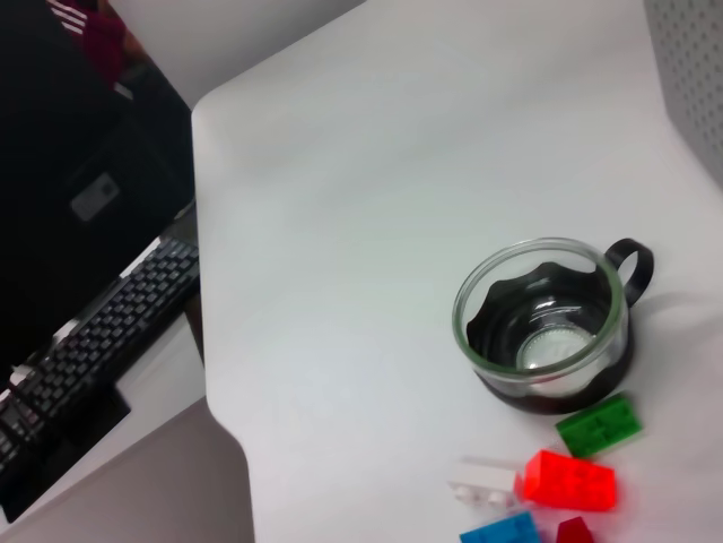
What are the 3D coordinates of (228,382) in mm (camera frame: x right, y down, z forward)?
(-86, 67, 424)

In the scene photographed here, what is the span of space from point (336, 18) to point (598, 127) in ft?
1.22

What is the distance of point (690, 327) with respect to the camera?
0.31 metres

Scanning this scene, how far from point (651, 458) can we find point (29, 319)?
0.65m

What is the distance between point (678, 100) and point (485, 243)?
0.12m

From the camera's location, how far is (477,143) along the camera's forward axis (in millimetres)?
461

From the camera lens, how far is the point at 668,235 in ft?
1.15

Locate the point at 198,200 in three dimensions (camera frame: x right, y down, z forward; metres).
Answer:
(-0.143, -0.062, 0.575)

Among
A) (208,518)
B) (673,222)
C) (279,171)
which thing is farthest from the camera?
(208,518)

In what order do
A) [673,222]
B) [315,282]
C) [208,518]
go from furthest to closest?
1. [208,518]
2. [315,282]
3. [673,222]

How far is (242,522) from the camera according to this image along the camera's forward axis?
61.6 centimetres

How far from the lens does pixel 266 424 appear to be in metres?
0.39

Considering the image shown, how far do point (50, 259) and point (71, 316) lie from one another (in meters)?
0.08

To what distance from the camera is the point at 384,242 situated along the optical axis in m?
0.44

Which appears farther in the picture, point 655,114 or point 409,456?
point 655,114

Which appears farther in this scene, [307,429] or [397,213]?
[397,213]

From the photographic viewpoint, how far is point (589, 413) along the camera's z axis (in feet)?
0.98

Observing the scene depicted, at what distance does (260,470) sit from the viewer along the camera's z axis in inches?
14.66

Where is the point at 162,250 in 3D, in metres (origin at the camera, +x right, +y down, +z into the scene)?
(-0.270, -0.032, 0.897)

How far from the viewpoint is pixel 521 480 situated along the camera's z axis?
11.73 inches

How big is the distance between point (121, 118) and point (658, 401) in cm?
59.4

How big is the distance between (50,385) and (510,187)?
25.07 inches

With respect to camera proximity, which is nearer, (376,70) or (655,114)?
(655,114)
